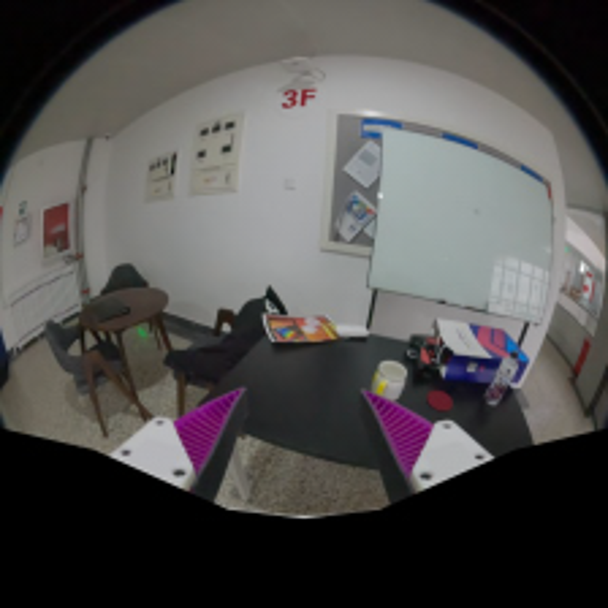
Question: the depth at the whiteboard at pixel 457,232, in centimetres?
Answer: ~97.9cm

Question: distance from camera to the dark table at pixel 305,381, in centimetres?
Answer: ~65.7cm

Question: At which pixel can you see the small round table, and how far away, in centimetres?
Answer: 139,308, 121.1cm

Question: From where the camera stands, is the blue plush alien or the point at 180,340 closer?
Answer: I can't answer that: there isn't a blue plush alien in the photo.

